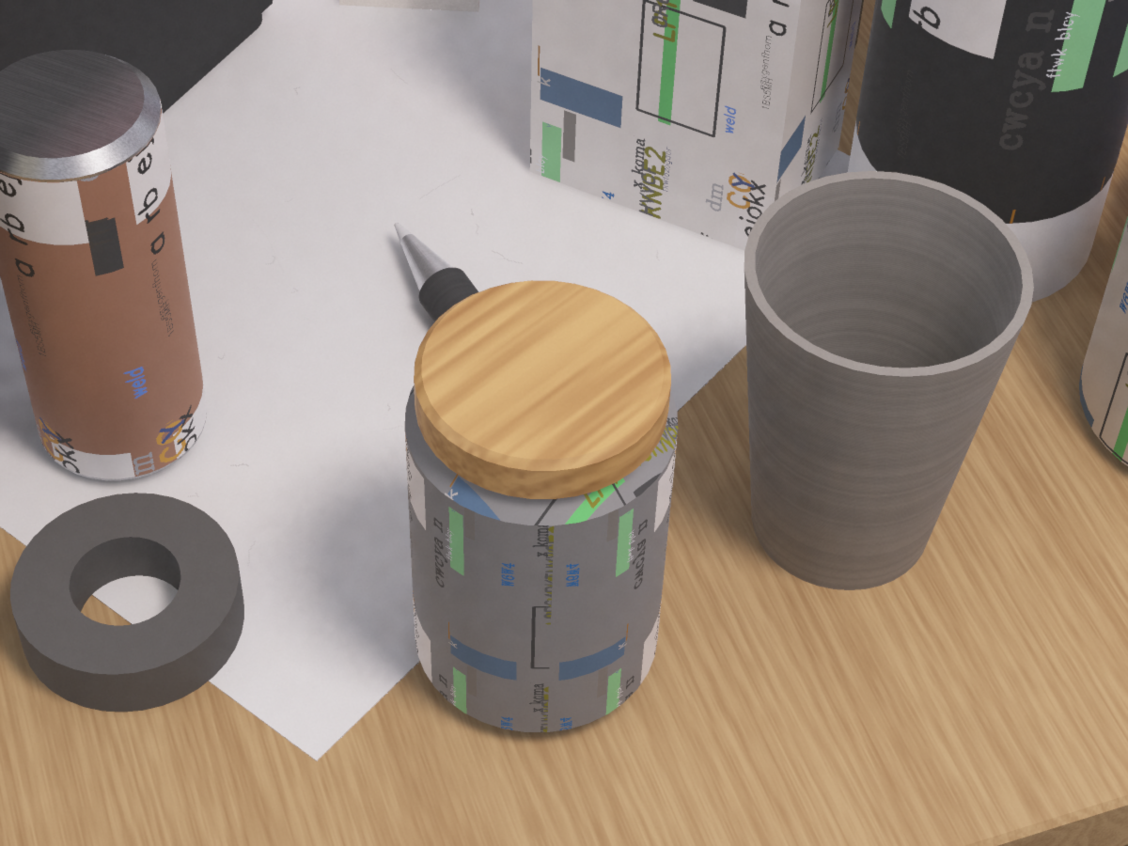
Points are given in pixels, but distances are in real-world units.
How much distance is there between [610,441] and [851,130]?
0.298m

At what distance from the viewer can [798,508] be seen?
631mm

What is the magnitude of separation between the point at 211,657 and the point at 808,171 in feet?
0.910

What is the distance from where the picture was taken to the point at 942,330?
640 mm

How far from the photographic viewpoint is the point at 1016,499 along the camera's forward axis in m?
0.682

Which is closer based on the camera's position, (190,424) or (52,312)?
(52,312)

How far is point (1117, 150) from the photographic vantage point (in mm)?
710

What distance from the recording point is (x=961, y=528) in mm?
674

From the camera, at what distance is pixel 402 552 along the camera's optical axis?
0.662 m

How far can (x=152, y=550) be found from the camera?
2.108ft

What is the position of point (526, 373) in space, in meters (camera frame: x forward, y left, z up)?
(0.549, 0.009, 0.012)

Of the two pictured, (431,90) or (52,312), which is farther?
(431,90)

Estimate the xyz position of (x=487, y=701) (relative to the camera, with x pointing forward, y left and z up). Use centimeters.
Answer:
(60.7, 2.1, -7.8)

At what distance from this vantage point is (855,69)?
818 millimetres

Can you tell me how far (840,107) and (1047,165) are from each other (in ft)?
0.330

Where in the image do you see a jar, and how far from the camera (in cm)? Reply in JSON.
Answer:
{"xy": [539, 502], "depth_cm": 54.2}

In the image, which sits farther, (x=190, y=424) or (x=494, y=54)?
(x=494, y=54)

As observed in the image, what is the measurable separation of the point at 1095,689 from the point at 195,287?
12.65 inches
